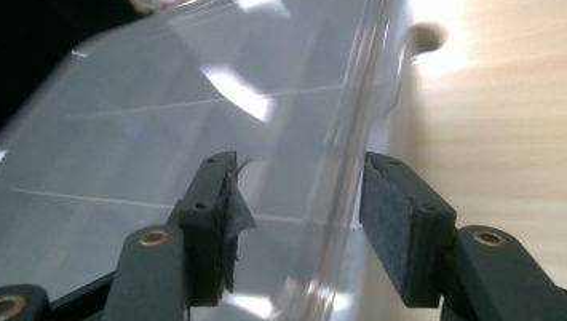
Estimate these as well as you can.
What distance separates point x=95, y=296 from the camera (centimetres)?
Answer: That's 6.3 centimetres.
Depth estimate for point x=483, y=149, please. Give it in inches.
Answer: Looks like 8.3 inches.
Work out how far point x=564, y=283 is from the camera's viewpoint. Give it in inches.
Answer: About 6.3 inches.
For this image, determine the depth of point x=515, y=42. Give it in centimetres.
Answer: Approximately 25.4 centimetres.
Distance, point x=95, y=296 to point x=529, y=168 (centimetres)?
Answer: Close to 21.7 centimetres.
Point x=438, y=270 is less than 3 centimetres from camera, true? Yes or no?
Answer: No
